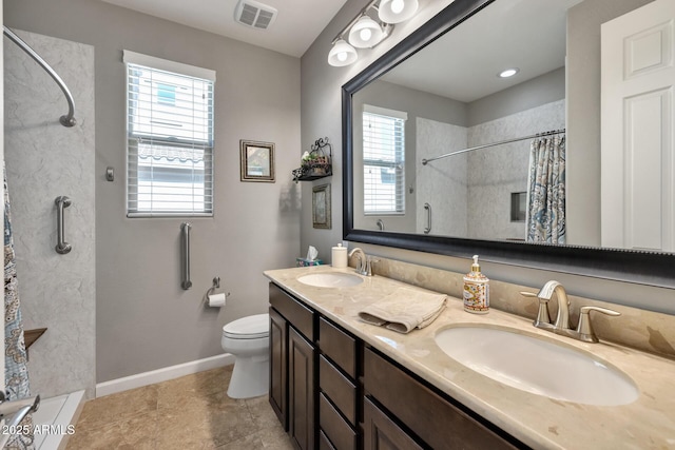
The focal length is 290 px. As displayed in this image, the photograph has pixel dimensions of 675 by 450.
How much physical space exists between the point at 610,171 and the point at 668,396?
0.57 m

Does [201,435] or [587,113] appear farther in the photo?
[201,435]

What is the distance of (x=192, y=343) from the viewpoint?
2270mm

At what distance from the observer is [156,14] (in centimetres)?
209

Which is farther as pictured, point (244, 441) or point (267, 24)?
point (267, 24)

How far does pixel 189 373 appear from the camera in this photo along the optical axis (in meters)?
2.26

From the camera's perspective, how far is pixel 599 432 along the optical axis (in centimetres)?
47

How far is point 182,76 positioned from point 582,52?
2.43 m

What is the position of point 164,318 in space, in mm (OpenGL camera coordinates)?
(-1308, -708, -2172)

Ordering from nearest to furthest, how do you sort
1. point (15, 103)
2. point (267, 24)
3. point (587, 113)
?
point (587, 113), point (15, 103), point (267, 24)

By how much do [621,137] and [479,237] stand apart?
1.72 feet

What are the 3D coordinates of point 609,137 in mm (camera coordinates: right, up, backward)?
(776, 250, -823)

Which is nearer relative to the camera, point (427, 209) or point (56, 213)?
point (427, 209)

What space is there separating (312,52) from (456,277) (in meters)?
2.21

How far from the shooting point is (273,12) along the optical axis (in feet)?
6.70

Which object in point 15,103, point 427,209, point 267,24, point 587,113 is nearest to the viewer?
point 587,113

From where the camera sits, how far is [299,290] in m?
1.36

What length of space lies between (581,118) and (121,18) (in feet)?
9.07

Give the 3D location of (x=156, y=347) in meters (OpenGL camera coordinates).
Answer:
(-1.35, -0.92, -2.16)

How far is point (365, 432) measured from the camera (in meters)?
0.90

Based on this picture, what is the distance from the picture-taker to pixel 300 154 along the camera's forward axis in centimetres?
268

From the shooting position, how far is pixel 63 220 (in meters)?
1.84

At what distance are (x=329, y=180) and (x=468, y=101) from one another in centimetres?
119
